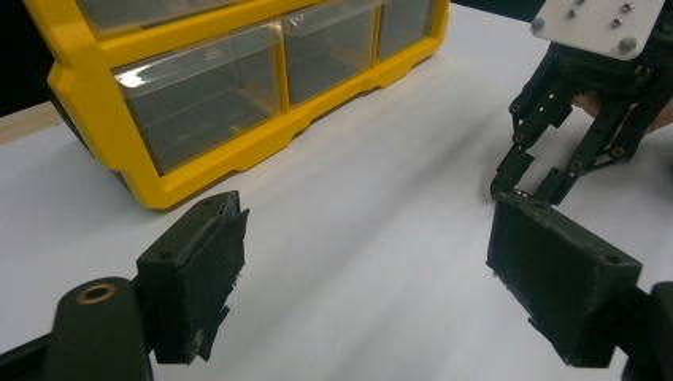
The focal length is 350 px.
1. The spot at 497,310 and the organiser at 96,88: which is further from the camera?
The spot at 497,310 lies farther out.
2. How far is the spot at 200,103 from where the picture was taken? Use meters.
0.24 meters.
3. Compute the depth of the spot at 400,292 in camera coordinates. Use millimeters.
About 215 millimeters.
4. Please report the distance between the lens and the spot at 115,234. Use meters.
Around 0.24 meters.
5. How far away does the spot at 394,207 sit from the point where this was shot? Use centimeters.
Depth: 26 centimeters.
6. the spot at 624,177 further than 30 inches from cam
no
